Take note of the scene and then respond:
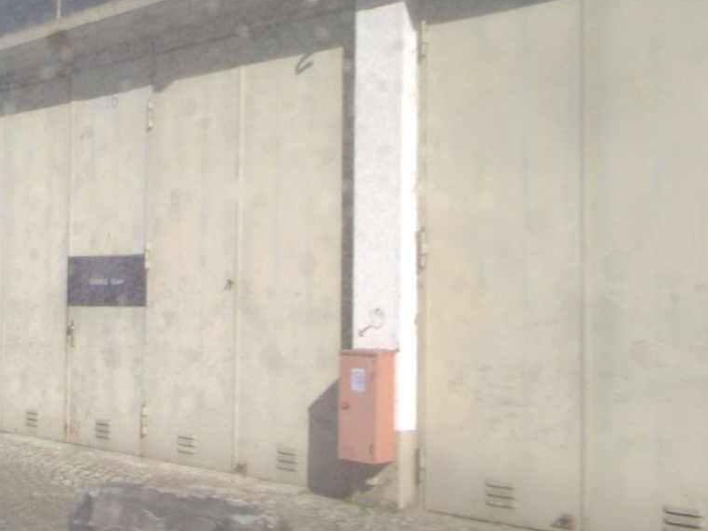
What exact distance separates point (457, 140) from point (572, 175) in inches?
32.4

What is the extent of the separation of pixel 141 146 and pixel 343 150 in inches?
85.8

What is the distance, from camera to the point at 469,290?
6.47m

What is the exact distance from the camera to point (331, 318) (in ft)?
23.1

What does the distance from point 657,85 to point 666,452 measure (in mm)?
2058

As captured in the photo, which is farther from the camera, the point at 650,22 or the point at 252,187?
the point at 252,187

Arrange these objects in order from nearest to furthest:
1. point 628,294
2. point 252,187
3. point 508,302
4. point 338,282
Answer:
point 628,294
point 508,302
point 338,282
point 252,187

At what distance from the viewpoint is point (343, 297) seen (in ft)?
23.0

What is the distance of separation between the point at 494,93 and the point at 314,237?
1.67 meters

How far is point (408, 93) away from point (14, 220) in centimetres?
469

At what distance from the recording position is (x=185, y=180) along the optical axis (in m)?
7.91

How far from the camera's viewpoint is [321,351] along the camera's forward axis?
7.08 m

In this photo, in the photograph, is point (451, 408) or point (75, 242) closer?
point (451, 408)

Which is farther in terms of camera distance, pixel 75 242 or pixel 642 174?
pixel 75 242

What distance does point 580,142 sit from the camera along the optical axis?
6.12 metres

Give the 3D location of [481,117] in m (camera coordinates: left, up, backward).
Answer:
(-0.82, 0.96, -6.48)

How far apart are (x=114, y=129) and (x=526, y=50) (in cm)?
392

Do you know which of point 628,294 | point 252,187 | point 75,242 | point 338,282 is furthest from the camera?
point 75,242

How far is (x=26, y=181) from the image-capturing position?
910 centimetres

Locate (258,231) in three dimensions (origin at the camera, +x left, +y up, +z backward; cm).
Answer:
(78, 27, -746)

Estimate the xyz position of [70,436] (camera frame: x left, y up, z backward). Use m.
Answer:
(2.73, -1.61, -8.59)

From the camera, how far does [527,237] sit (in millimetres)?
6282

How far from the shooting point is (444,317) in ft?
21.6
